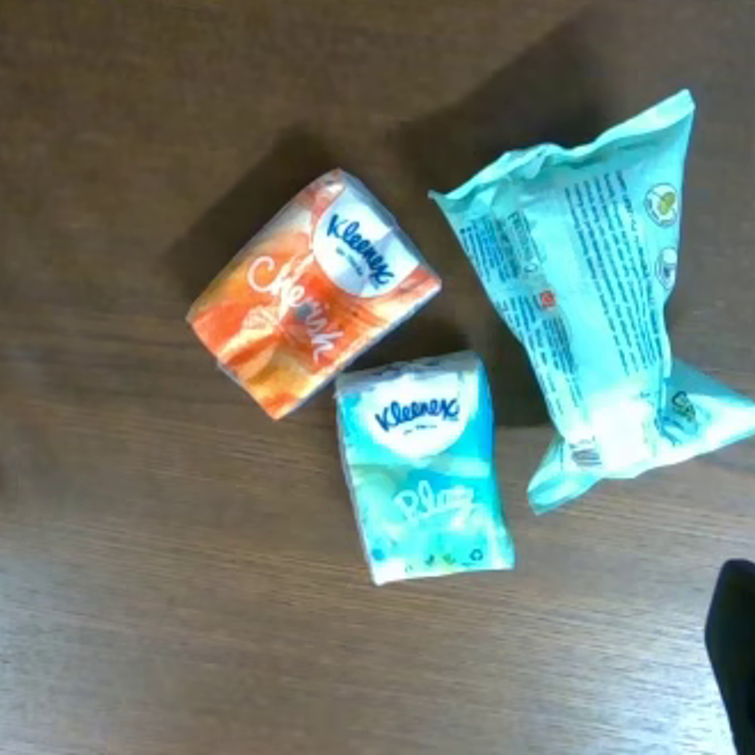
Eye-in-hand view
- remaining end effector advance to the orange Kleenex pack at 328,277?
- 0.165 m.
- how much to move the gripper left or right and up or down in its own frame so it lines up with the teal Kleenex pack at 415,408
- 0.023 m to the right and 0.057 m down.
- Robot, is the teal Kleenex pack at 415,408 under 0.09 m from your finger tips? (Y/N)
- N.
